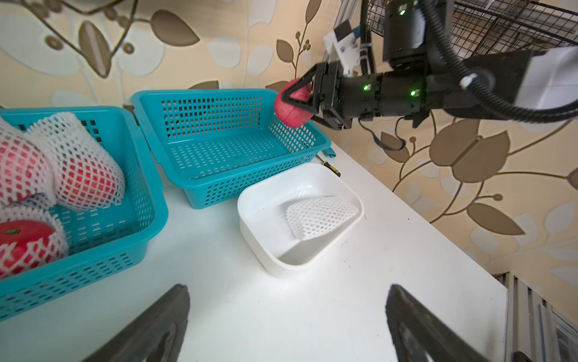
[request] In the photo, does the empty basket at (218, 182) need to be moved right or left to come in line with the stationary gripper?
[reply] right
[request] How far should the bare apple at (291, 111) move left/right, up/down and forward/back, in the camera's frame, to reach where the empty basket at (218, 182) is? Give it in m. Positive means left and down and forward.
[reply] (0.109, 0.109, -0.037)
